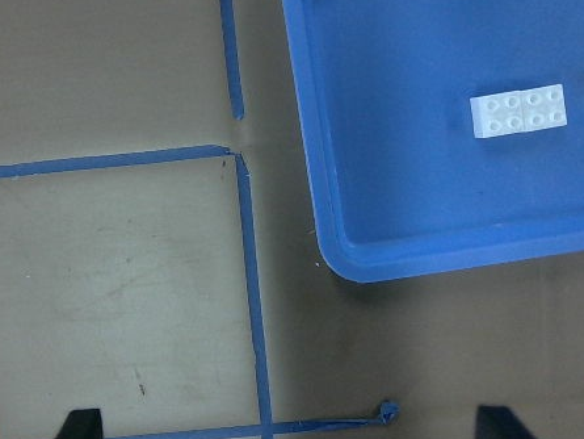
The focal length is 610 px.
How much does the wrist need to advance for the fingertips to be even with the blue tray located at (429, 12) in inches? 13.5 inches
In the gripper's frame of reference, is the blue tray up or down from the jaws' axis, and how much in inches? up: 6.6 inches
left or right for the blue tray right
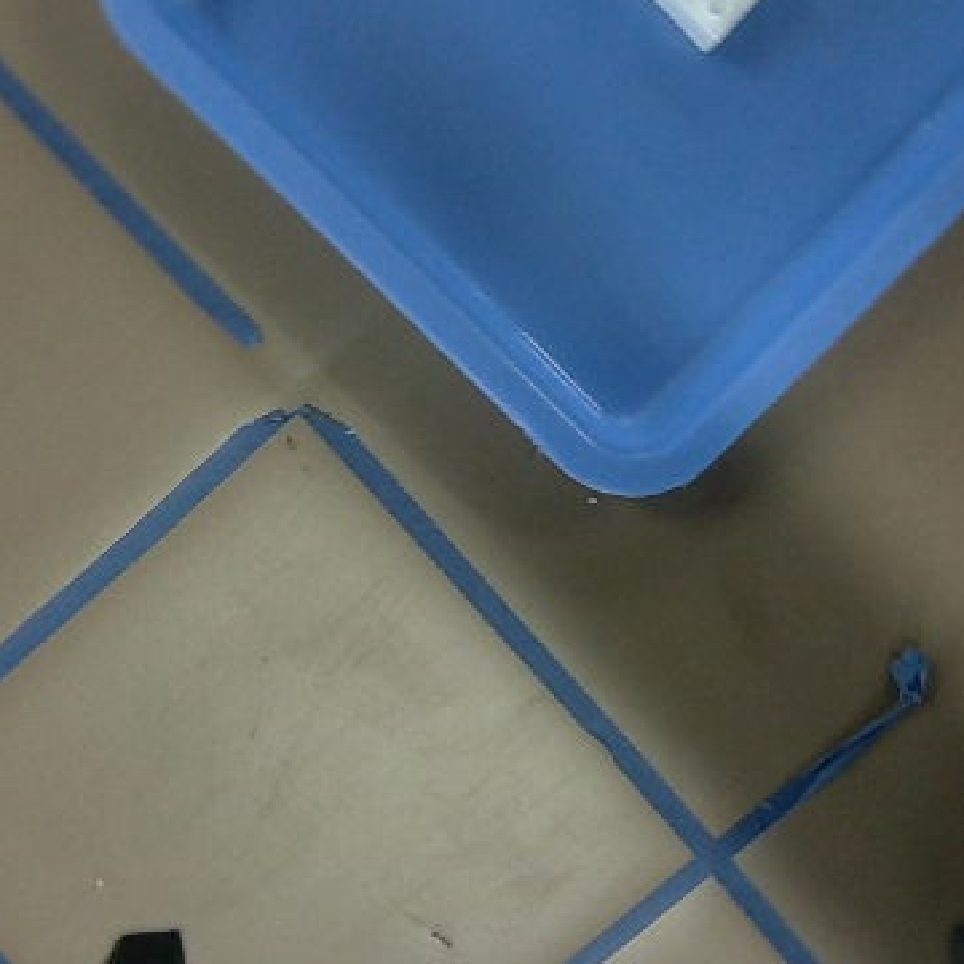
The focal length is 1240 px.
How much does the wrist need to advance for the fingertips to be even with the blue tray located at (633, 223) in inches? 12.0 inches
In the gripper's frame of reference, is the blue tray up or down from the jaws' axis, and how much in inches? up: 4.9 inches
left or right for the blue tray right
